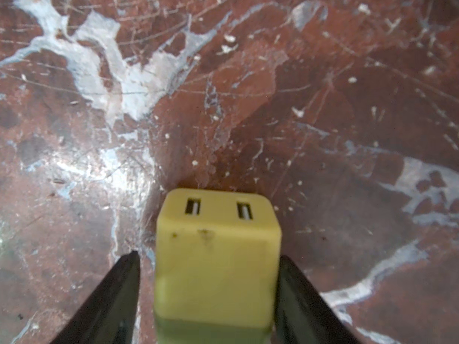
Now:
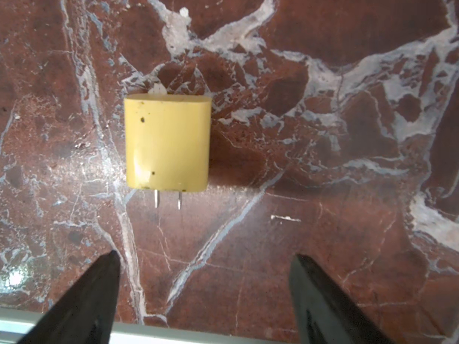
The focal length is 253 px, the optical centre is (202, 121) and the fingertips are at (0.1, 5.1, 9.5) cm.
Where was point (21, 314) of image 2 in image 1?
out of view
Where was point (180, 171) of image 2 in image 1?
out of view
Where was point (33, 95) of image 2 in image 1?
[59, 310]
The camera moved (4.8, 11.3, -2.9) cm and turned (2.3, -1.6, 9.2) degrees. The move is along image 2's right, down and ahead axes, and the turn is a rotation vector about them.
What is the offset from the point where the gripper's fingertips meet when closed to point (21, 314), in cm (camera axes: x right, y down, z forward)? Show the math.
Same point in image 1: out of view, so can't triangulate
Depth by eye: about 17.8 cm
Right of the camera: about -12.8 cm
Down from the camera: about 12.7 cm
Offset = (right, down, depth) - fingertips = (-12.8, 12.7, 17.8) - (0.1, 5.1, 9.5) = (-12.9, 7.6, 8.3) cm
Would the fingertips close on that exact spot? no
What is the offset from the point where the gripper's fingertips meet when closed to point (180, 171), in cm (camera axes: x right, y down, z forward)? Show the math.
Same point in image 1: out of view, so can't triangulate
Depth by eye: about 12.3 cm
Right of the camera = (x - centre x) * depth / focal length = (180 - 202) * 12.3 / 253 = -1.1 cm
Down from the camera = (y - centre y) * depth / focal length = (171 - 121) * 12.3 / 253 = 2.4 cm
Offset = (right, down, depth) - fingertips = (-1.1, 2.4, 12.3) - (0.1, 5.1, 9.5) = (-1.2, -2.7, 2.8) cm
Would the fingertips close on that exact spot? no
